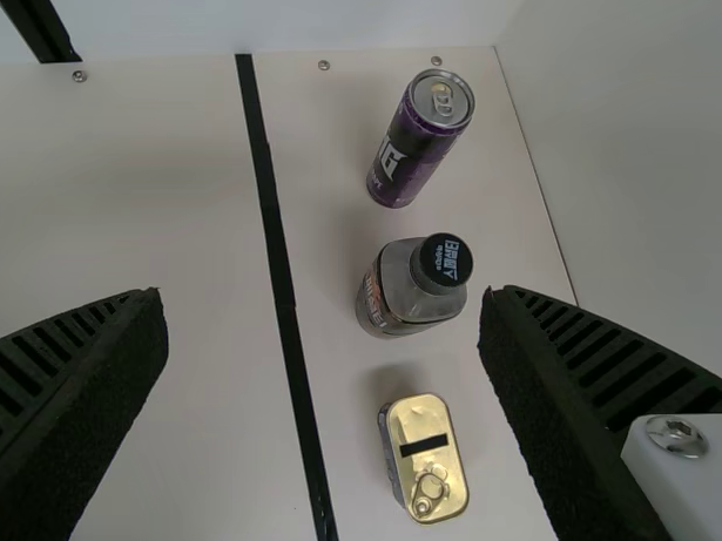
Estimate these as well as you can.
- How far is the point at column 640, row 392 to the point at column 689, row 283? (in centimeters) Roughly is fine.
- 39 centimeters
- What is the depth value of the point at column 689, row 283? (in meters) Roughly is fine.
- 0.38 meters
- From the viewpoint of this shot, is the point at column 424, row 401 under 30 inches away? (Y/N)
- Y
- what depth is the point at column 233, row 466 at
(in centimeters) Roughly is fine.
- 39 centimeters
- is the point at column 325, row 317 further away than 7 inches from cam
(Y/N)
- Y
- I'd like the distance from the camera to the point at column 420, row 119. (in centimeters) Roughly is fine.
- 35 centimeters
